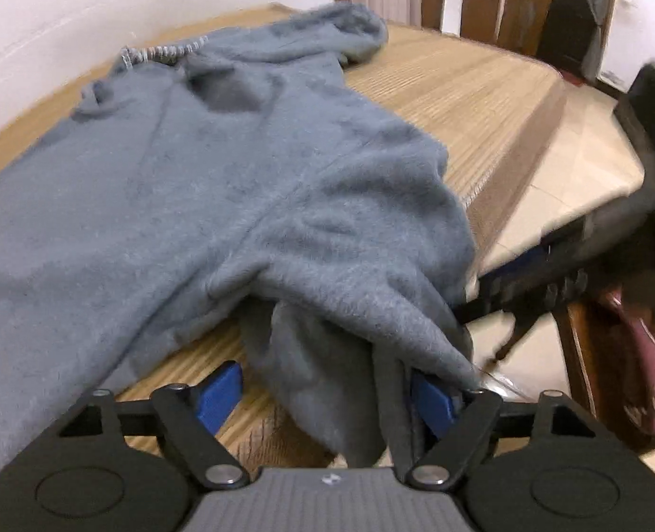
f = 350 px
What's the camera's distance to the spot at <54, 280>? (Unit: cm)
Maybe 18.2 cm.
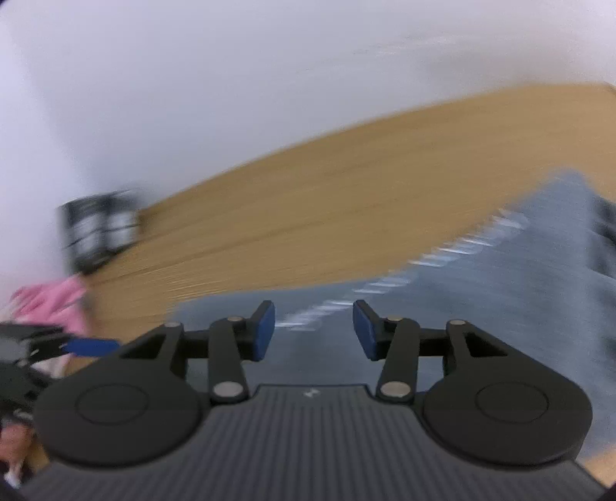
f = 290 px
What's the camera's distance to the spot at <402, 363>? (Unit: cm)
Maybe 7.3 cm.
